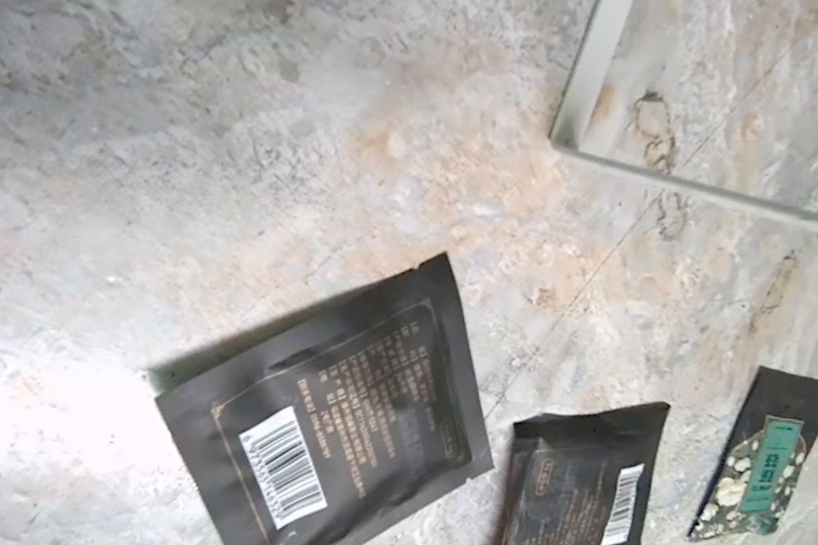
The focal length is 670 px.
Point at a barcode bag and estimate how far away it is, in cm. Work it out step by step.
Pixel: (325, 433)
Edges: (205, 505), (470, 360)
Size in the image = √((470 - 205)² + (505 - 360)²) = 302 px
Actual size ≈ 8.8 cm
Depth = focal length × actual size / size in the image = 670 × 8.8 / 302 = 19.5 cm
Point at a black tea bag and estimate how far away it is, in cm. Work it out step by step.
Pixel: (788, 404)
Edges: (730, 534), (799, 376)
Size in the image = √((799 - 730)² + (534 - 376)²) = 172 px
Actual size ≈ 8.3 cm
Depth = focal length × actual size / size in the image = 670 × 8.3 / 172 = 32.3 cm
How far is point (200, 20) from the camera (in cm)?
14.9
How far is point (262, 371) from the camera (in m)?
0.182
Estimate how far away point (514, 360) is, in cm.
23.3
